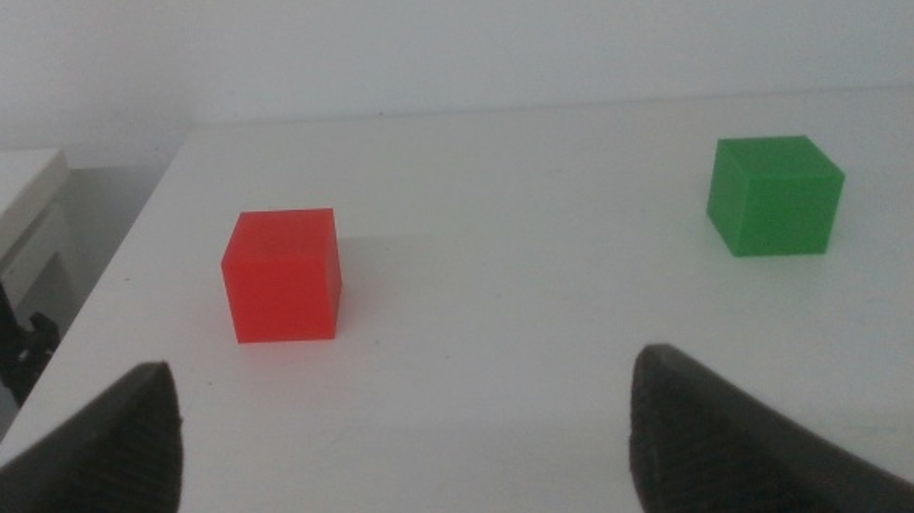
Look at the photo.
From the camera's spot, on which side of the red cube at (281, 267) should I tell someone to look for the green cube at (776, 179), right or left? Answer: Right.
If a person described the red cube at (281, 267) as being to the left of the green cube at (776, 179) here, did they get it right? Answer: Yes.
